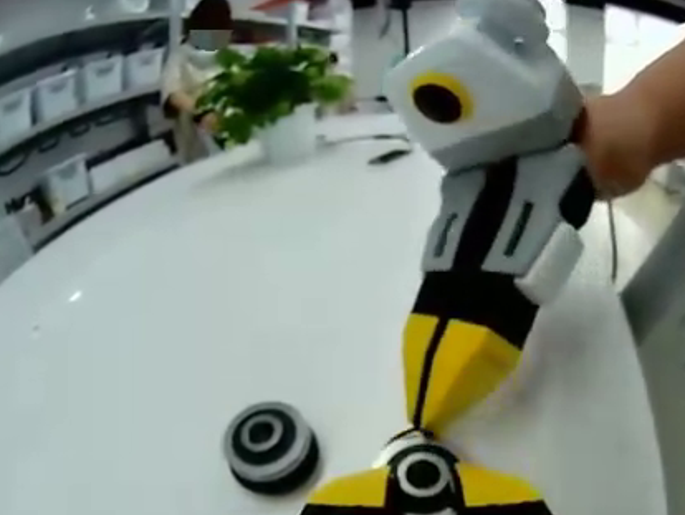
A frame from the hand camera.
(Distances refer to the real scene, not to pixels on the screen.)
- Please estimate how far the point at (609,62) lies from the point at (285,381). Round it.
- Approximately 558 centimeters
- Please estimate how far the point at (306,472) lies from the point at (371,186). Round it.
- Approximately 42 centimeters
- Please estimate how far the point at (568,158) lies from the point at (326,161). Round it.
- Approximately 63 centimeters
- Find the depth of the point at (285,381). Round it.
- Approximately 19 centimeters
